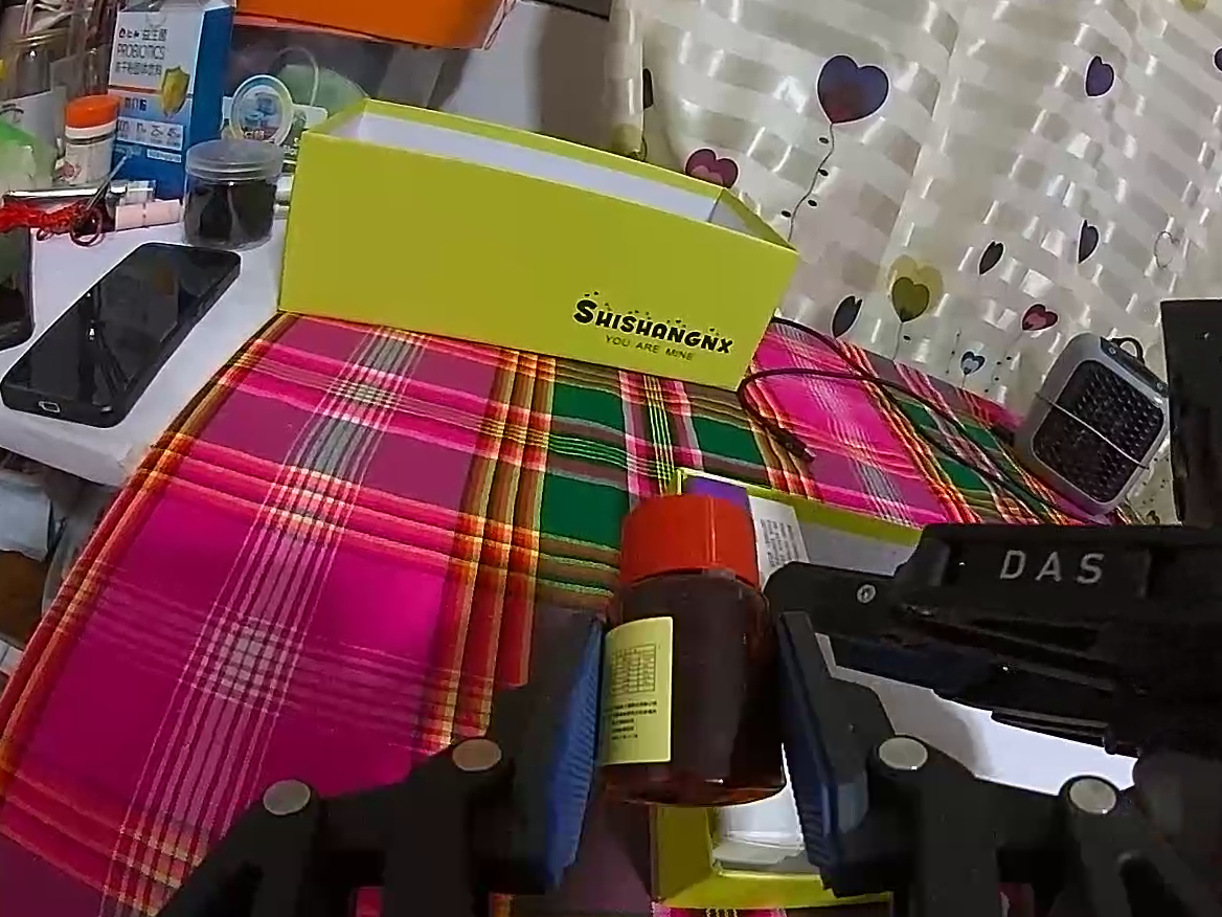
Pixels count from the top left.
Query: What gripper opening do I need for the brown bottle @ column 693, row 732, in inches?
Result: around 1.2 in
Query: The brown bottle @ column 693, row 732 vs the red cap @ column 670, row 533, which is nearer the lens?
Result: the brown bottle
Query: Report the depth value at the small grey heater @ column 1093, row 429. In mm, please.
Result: around 458 mm
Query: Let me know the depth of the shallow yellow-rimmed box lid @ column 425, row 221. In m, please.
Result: around 0.279 m
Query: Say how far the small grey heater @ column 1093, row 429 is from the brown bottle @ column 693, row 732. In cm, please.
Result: around 49.9 cm
